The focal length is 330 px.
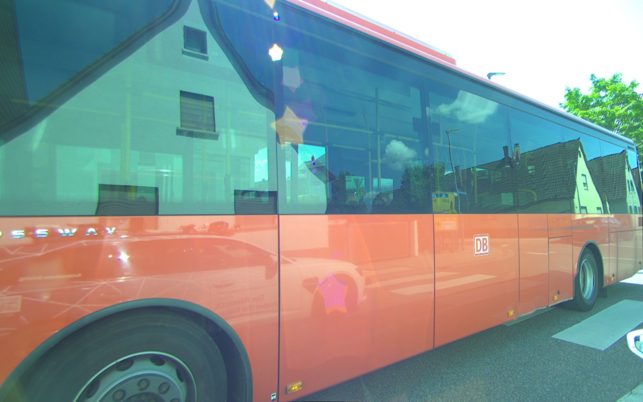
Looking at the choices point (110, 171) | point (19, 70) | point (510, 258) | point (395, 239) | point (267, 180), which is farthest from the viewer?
point (510, 258)

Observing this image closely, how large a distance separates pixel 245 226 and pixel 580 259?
18.1ft

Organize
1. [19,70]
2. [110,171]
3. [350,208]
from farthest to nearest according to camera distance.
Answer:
[19,70] > [350,208] > [110,171]

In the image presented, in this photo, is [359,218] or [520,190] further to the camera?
[520,190]

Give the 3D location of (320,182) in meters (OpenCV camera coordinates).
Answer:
(-0.02, -0.14, 2.32)

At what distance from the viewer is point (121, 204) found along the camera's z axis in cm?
159

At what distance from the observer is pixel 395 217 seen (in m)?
2.67

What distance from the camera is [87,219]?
4.99 feet

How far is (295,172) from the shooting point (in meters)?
2.13

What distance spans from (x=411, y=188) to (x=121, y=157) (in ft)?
6.86

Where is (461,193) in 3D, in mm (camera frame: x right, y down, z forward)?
(1288, -90, 3087)

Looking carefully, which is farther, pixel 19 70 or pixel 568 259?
pixel 568 259

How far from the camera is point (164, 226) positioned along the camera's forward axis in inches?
64.7

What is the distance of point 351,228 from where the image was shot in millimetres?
2419

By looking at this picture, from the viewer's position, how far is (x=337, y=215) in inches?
92.8

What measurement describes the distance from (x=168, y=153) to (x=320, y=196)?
946 mm

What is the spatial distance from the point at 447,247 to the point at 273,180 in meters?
1.83

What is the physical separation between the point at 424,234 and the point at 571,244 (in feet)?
10.5

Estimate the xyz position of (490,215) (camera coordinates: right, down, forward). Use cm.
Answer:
(177, 13, 351)

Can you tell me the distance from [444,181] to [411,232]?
64cm

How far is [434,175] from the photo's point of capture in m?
2.91

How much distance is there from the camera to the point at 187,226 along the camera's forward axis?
1.71 metres

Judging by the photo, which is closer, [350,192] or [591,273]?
[350,192]
